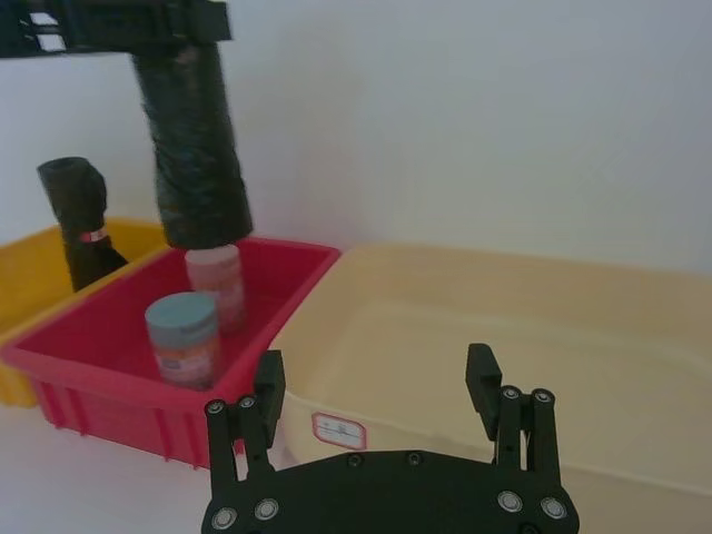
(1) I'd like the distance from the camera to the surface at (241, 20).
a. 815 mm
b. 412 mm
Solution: b
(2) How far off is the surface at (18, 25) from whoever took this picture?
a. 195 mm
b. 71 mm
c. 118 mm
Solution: a
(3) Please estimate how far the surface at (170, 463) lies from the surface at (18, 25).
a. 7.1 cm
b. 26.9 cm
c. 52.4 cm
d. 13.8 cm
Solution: b
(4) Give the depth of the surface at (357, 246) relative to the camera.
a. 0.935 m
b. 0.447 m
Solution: b
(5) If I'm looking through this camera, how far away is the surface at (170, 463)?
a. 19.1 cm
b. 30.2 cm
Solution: b
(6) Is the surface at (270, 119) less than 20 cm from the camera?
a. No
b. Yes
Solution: a
